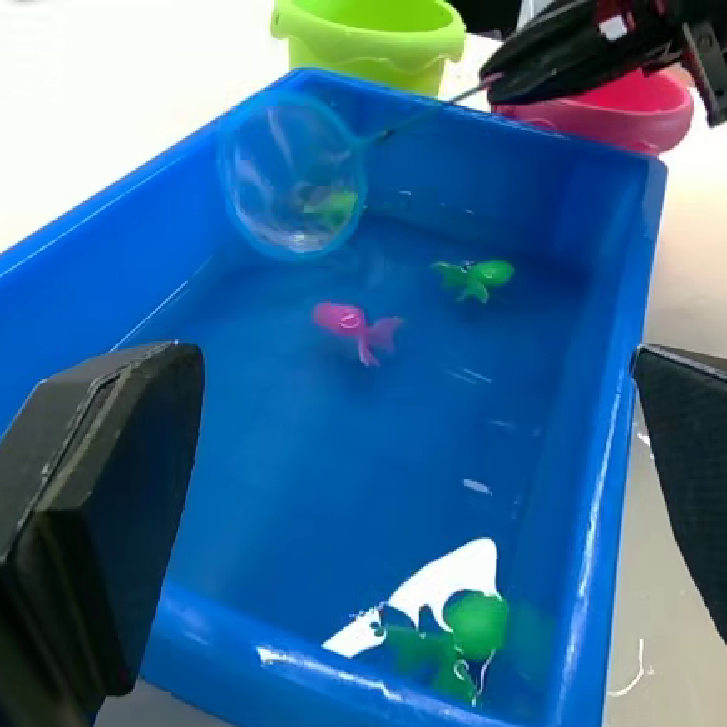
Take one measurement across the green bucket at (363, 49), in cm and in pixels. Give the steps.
Actual size ≈ 9.4 cm
Opposite edges: (288, 49), (463, 49)
Size in pixels = 463 - 288 = 175 px
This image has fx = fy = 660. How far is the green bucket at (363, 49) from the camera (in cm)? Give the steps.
Distance from the camera = focal length · actual size / size in pixels = 660 · 9.4 / 175 = 35.5 cm
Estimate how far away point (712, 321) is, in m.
0.354
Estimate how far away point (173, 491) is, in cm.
8.4
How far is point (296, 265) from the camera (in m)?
0.312
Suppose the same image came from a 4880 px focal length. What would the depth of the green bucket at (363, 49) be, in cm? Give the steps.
Distance from the camera = focal length · actual size / size in pixels = 4880 · 9.4 / 175 = 262.1 cm
